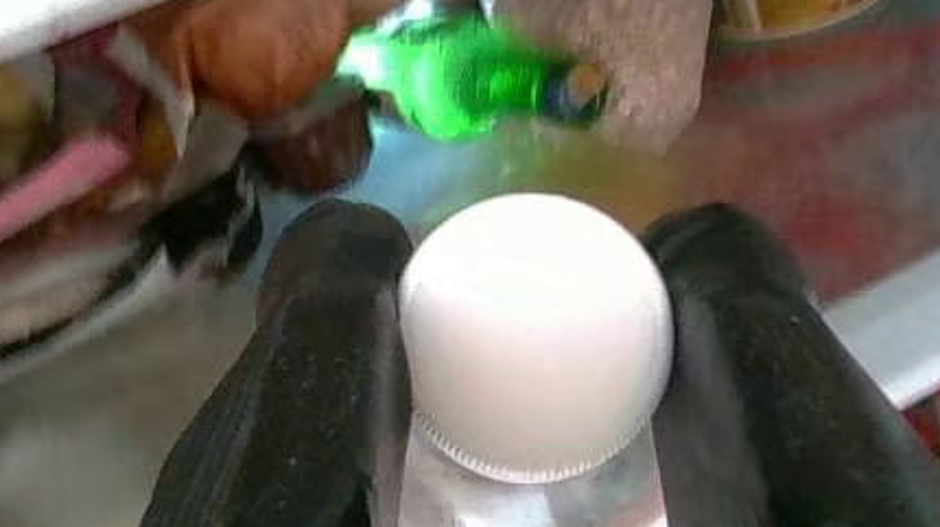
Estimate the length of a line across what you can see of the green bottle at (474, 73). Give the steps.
Actual size ≈ 6.4 cm
Edges: (440, 140), (498, 28)
Size in the image = √((498 - 440)² + (140 - 28)²) = 126 px
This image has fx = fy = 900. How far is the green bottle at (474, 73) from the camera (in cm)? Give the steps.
Depth = focal length · actual size / size in the image = 900 · 6.4 / 126 = 45.7 cm
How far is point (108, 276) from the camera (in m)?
0.377
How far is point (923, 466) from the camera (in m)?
0.063
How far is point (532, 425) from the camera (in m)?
0.087
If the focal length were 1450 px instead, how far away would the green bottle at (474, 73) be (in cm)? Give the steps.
Depth = focal length · actual size / size in the image = 1450 · 6.4 / 126 = 73.7 cm
